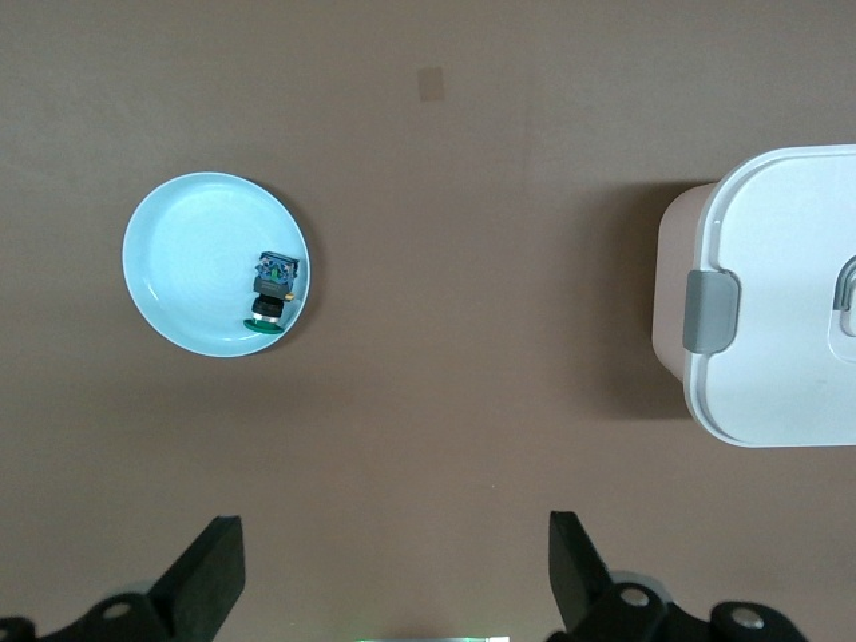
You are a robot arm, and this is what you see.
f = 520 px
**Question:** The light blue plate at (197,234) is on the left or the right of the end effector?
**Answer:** left

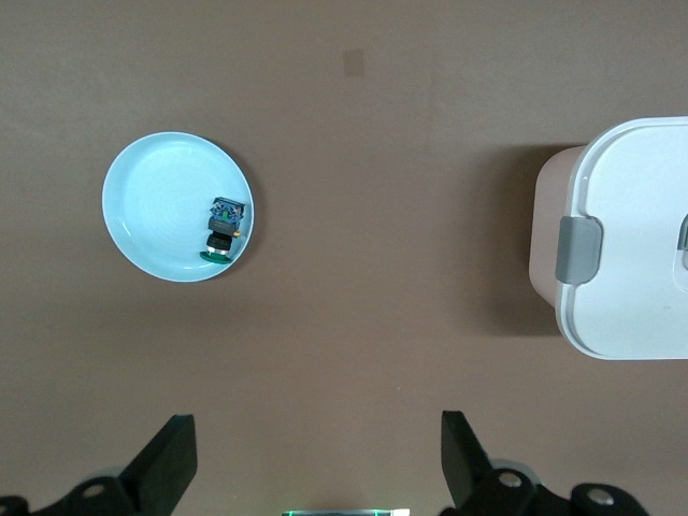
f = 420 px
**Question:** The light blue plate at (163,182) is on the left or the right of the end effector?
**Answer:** left

